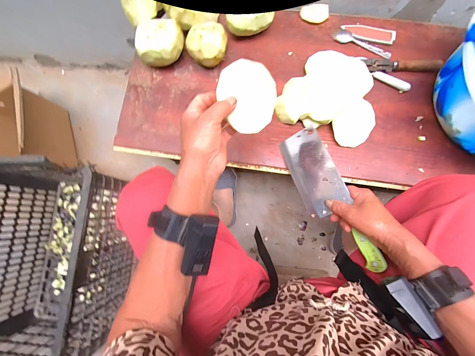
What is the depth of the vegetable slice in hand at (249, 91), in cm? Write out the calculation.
Opposite edges: (245, 58), (245, 134)
Physical size ≈ 10.8 cm
Apparent size = 134 - 58 = 76 px
Focal length ≈ 210 px
Depth = focal length · physical size / apparent size = 210 · 10.8 / 76 = 29.8 cm
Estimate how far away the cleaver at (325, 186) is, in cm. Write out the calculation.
Opposite edges: (299, 131), (375, 272)
Physical size ≈ 31.1 cm
Apparent size = √((375 - 299)² + (272 - 131)²) = 160 px
Depth = focal length · physical size / apparent size = 210 · 31.1 / 160 = 40.8 cm
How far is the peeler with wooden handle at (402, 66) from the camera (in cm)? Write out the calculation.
Opposite edges: (363, 61), (443, 63)
Physical size ≈ 18.0 cm
Apparent size = √((443 - 363)² + (63 - 61)²) = 80 px
Depth = focal length · physical size / apparent size = 210 · 18.0 / 80 = 47.2 cm
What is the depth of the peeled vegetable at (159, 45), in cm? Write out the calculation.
Opposite edges: (134, 42), (184, 42)
Physical size ≈ 11.1 cm
Apparent size = 184 - 134 = 50 px
Depth = focal length · physical size / apparent size = 210 · 11.1 / 50 = 46.6 cm
